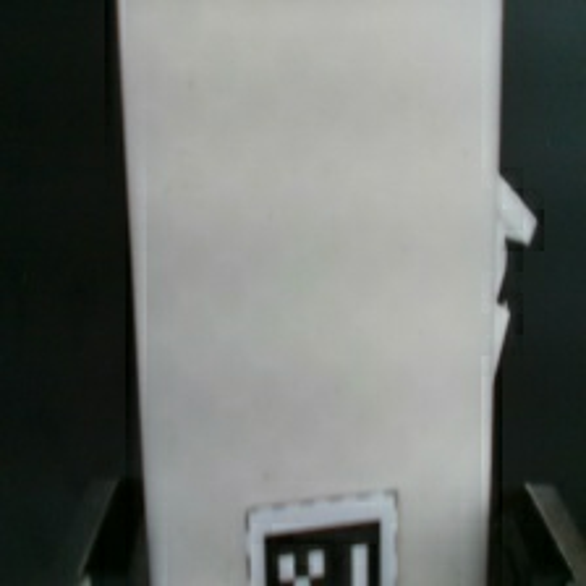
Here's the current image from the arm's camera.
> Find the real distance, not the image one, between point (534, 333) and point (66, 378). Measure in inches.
10.5 inches
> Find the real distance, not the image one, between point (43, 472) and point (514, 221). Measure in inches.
10.9 inches
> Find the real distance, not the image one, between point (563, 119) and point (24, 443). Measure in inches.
12.5 inches
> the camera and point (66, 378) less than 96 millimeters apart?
no
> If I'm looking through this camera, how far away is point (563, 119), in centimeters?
23.5 centimeters
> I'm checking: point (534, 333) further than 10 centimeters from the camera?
yes
